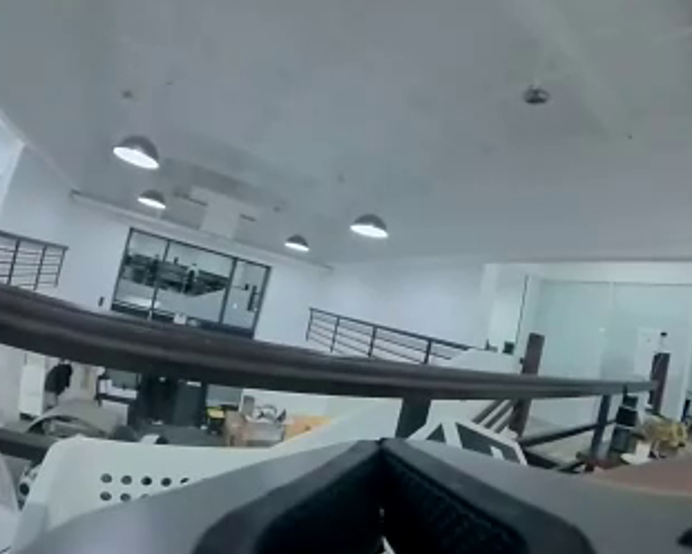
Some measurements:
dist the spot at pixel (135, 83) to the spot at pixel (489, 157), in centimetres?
Around 459.6 centimetres
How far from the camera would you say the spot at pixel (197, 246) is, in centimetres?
Around 628.8 centimetres
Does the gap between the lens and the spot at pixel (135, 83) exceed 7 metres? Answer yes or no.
No
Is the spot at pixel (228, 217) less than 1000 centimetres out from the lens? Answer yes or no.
Yes
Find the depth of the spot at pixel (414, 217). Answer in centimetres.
Around 519.2 centimetres
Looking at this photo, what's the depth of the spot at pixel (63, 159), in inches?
Around 172.0 inches
